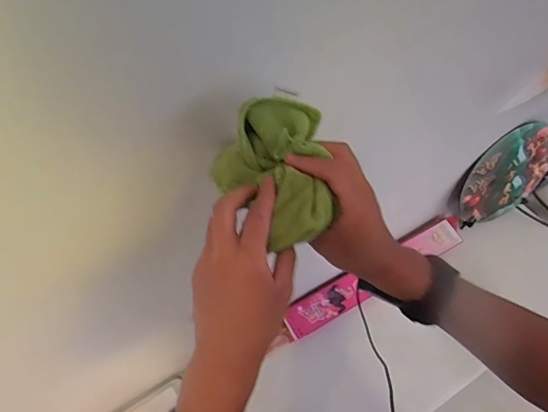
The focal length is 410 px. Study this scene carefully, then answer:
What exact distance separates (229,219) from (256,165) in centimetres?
7.0

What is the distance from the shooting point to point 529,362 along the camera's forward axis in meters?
0.375

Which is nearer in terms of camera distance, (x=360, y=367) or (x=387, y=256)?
(x=387, y=256)

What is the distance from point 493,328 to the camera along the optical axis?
0.388m

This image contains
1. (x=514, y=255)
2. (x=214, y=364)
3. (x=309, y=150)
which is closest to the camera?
(x=214, y=364)

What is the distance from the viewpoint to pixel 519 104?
908mm

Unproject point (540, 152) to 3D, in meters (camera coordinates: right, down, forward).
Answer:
(0.673, -0.134, 1.044)

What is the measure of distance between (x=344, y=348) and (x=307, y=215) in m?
0.600

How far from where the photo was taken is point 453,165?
38.68 inches

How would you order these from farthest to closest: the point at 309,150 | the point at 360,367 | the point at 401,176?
the point at 401,176, the point at 360,367, the point at 309,150

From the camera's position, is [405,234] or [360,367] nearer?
[360,367]

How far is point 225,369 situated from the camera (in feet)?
0.947

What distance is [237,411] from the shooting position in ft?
0.921

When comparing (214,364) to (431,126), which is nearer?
(214,364)

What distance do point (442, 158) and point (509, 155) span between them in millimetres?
186

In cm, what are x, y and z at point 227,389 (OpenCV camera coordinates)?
(-3.2, 12.9, 28.4)

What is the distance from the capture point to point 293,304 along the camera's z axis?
38.56 inches

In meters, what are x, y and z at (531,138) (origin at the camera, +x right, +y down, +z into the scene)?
(0.629, -0.165, 1.009)

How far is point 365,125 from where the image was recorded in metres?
1.007

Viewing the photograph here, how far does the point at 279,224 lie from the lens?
0.321 metres

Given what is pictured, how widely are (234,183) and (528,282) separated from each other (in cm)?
110.0

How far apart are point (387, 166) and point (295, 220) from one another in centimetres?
75.7

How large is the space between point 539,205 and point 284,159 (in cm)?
115.4
